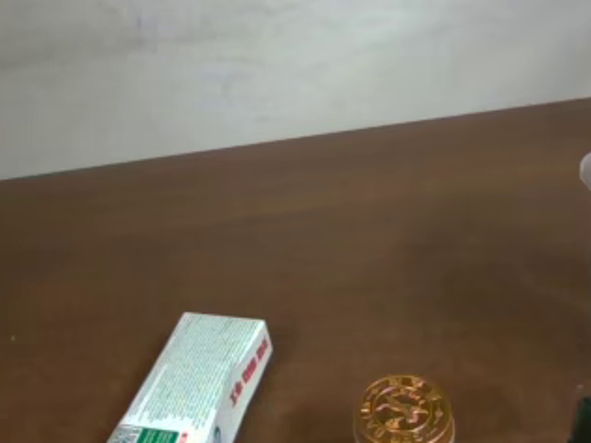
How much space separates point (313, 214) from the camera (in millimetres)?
488

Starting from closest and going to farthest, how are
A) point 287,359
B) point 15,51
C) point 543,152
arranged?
1. point 287,359
2. point 543,152
3. point 15,51

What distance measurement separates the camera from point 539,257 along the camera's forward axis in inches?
15.68

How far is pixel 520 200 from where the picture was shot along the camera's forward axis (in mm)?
460

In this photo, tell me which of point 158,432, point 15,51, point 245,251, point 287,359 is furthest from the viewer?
point 15,51

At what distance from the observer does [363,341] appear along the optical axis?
35.4 centimetres

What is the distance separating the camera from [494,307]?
1.187ft

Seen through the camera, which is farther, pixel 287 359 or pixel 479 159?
pixel 479 159

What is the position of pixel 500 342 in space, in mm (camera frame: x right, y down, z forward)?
(113, 67, 337)

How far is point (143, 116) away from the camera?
0.615 metres

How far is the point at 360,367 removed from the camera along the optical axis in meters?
0.337

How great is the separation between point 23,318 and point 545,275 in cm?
35.0

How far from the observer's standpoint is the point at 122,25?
57.0 cm

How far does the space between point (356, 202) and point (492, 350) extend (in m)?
0.191

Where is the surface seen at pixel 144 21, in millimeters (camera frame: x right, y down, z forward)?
(-142, -189, 568)

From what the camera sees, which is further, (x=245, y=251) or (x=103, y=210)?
(x=103, y=210)

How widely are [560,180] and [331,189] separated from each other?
180mm

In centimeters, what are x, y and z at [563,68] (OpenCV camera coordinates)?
(26.1, -14.9, 59.3)

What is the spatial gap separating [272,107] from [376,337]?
12.65 inches

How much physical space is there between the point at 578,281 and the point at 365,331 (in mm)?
134

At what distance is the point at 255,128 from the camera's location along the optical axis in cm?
62.2

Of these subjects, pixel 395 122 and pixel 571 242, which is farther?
pixel 395 122

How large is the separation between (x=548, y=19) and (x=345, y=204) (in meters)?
0.275
